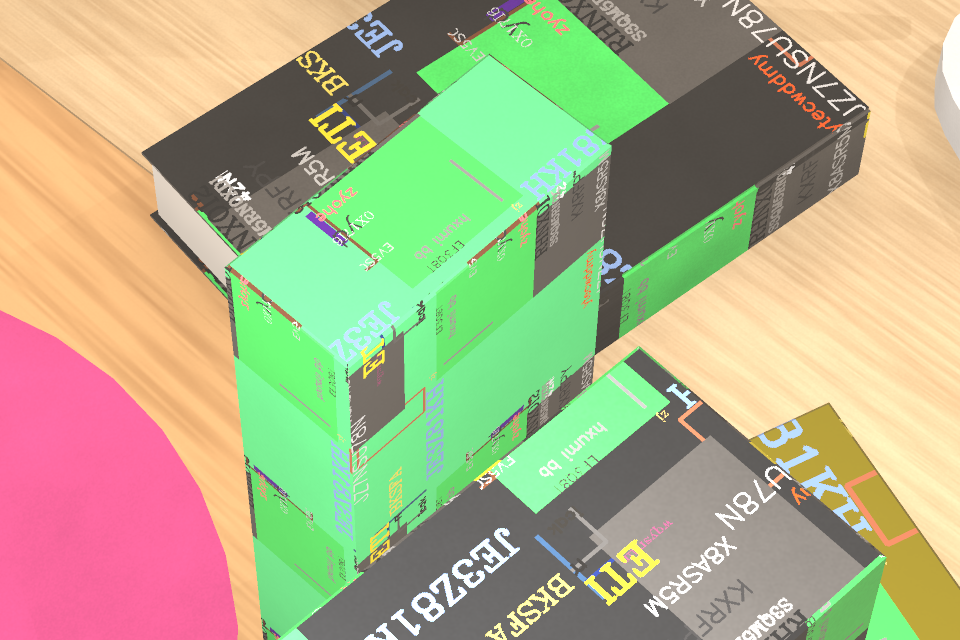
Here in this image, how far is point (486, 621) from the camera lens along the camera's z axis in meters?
0.467

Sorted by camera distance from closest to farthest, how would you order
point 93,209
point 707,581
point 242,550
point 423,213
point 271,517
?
point 707,581 → point 423,213 → point 271,517 → point 242,550 → point 93,209

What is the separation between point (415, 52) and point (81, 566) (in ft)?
0.604

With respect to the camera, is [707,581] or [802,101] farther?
[802,101]

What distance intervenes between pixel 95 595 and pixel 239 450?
0.064m

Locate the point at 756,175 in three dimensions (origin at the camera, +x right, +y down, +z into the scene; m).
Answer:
(0.079, -0.041, 0.838)

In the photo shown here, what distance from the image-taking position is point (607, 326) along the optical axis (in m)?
0.833

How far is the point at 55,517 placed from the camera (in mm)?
799

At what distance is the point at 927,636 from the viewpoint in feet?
2.013

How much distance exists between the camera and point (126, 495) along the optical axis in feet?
2.608

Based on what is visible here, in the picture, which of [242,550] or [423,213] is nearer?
[423,213]

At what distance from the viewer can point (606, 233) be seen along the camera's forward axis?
2.711ft

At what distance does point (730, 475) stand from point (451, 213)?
176 mm

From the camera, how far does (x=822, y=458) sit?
2.092 ft

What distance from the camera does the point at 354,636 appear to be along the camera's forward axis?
0.465m

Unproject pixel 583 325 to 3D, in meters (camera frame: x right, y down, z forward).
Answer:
(0.025, 0.001, 0.710)

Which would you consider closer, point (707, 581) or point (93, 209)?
point (707, 581)

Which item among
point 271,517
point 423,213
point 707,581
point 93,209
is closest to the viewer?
point 707,581

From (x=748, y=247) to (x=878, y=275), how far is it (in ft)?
0.127

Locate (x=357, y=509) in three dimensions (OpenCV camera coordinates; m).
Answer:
(-0.028, 0.043, 0.673)

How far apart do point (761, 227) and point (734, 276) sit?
16 millimetres

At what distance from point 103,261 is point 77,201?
24 millimetres

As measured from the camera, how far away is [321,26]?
908 mm
